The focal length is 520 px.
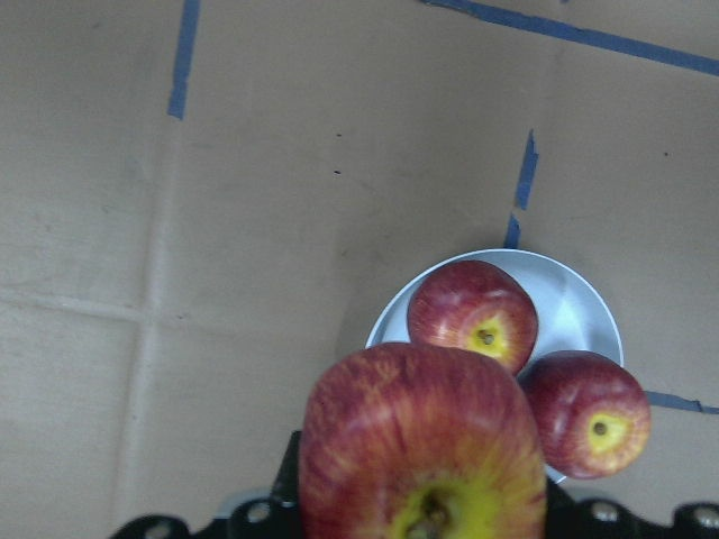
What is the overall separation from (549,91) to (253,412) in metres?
0.299

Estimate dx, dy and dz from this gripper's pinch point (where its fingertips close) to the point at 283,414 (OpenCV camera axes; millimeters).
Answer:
(-67, 44, 210)

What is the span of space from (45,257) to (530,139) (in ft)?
1.084

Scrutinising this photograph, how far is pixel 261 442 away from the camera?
0.372 metres

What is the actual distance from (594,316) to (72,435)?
371mm

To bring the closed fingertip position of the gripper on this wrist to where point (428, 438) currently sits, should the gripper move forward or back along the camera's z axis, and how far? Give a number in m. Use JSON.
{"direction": "back", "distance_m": 0.036}

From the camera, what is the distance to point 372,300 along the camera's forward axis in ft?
1.183

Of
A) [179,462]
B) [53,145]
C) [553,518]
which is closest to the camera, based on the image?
[553,518]

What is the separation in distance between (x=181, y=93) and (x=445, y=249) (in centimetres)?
19.9

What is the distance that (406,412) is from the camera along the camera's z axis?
12.8cm

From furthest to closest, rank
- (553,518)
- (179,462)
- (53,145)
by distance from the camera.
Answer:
(179,462)
(53,145)
(553,518)

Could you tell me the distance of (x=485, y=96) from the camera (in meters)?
0.344

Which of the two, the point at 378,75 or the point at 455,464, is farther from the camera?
the point at 378,75

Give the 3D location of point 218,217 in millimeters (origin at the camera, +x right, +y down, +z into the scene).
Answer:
(-94, -36, 344)

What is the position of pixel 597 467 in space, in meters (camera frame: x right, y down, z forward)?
(0.140, 0.117, 0.309)

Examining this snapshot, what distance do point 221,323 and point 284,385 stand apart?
6.2 cm

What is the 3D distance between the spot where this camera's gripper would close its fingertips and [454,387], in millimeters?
41

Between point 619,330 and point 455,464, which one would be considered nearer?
point 455,464

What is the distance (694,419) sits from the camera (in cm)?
39.7

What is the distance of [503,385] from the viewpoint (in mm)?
135

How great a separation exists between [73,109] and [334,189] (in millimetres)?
171

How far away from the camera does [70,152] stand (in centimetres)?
33.1

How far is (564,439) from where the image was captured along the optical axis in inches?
12.10

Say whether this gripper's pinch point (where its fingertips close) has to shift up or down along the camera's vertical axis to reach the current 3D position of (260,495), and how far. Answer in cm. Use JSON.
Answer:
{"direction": "down", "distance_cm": 10.5}

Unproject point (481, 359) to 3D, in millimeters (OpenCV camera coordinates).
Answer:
(33, 24, 143)

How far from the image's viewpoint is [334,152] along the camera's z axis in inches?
13.50

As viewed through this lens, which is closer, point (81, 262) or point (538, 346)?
point (81, 262)
